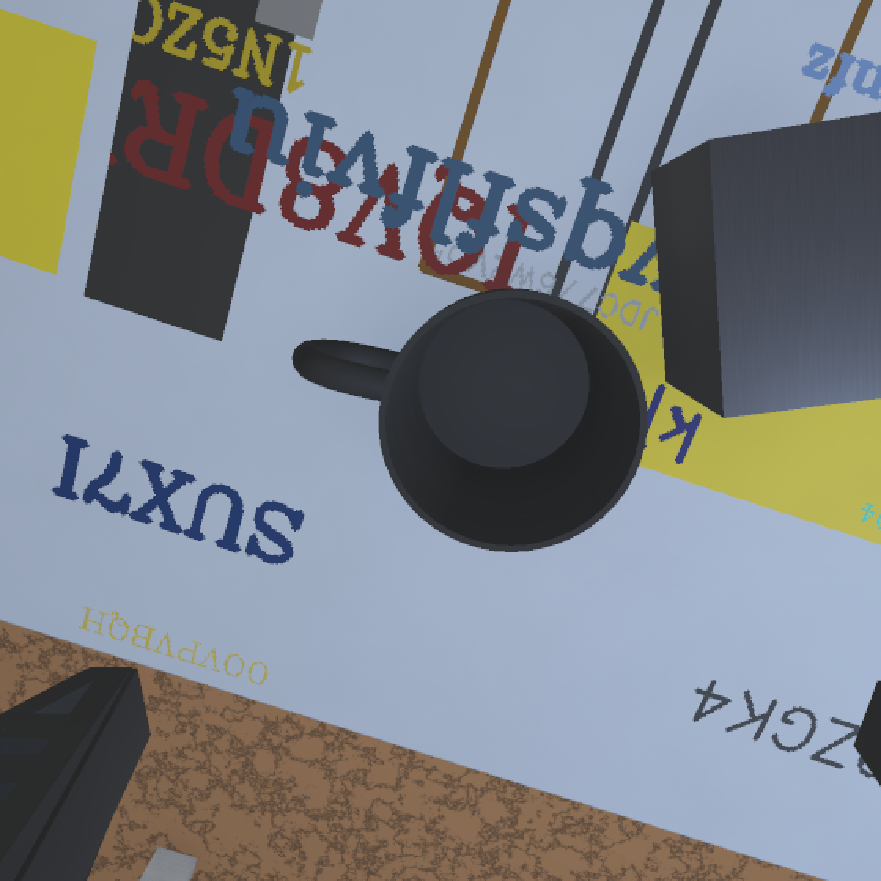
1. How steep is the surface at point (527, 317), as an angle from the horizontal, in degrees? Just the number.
0
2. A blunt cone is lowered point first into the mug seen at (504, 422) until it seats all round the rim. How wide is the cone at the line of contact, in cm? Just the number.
7.1
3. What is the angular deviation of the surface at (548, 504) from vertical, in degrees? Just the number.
2
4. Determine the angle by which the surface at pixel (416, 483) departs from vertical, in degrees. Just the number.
1
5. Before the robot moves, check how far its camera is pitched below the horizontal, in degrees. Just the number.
76
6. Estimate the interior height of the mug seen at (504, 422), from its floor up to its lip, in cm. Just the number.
6.9
